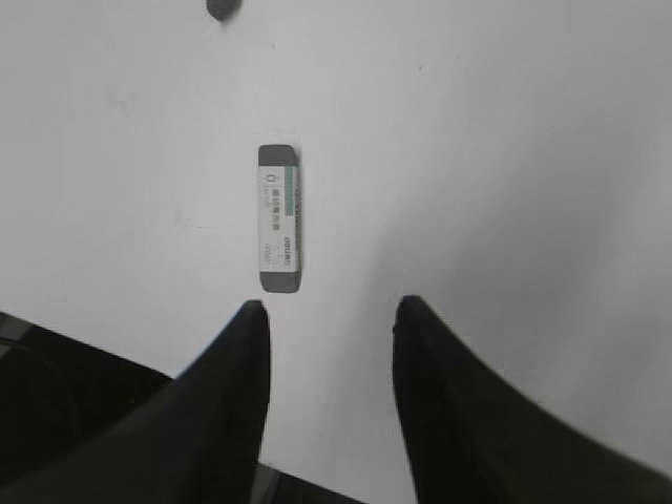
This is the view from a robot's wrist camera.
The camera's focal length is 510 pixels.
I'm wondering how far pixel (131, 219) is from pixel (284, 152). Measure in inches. 2.8 inches
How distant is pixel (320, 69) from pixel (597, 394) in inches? 6.9 inches
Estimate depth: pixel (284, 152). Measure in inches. 8.1 inches
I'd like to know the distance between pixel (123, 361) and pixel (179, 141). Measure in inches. 3.9 inches
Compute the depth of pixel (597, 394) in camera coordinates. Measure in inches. 8.4 inches
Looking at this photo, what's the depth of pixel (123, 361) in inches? 8.9 inches
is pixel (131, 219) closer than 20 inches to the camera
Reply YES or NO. YES
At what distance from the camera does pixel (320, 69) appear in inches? 8.3 inches
